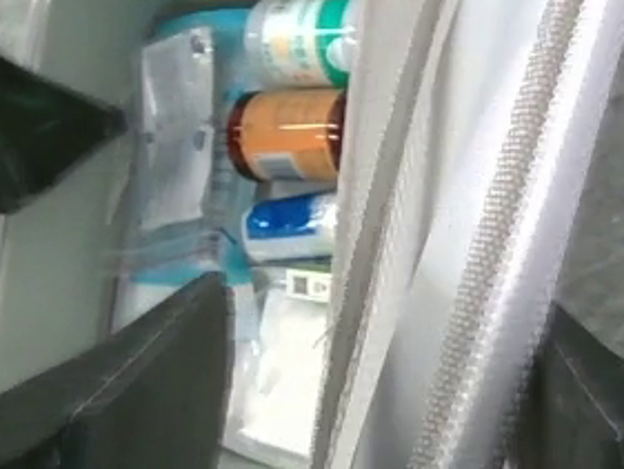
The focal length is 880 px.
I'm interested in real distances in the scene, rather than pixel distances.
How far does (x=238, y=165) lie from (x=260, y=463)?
143 millimetres

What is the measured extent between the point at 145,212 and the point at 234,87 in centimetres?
8.1

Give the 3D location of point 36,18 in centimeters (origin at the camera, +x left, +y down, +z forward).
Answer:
(14.0, -11.1, 45.4)

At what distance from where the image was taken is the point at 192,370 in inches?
4.71

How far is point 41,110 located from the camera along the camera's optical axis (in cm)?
39.6

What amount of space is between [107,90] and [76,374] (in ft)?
1.336

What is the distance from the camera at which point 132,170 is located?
48.1 centimetres

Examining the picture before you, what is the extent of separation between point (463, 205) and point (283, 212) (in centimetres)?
29.7

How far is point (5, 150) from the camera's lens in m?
0.377

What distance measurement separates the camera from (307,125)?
393 mm

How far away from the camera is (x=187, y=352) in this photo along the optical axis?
11.8 cm

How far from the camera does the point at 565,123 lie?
0.104 meters

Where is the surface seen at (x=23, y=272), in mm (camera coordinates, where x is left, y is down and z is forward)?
(145, 18, 458)

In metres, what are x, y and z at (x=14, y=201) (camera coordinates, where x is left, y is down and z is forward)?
(0.124, -0.014, 0.378)

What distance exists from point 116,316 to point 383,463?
400 mm

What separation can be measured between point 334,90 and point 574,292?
14.2cm

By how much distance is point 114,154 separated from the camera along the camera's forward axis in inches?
19.51

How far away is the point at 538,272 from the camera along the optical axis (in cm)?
10.5
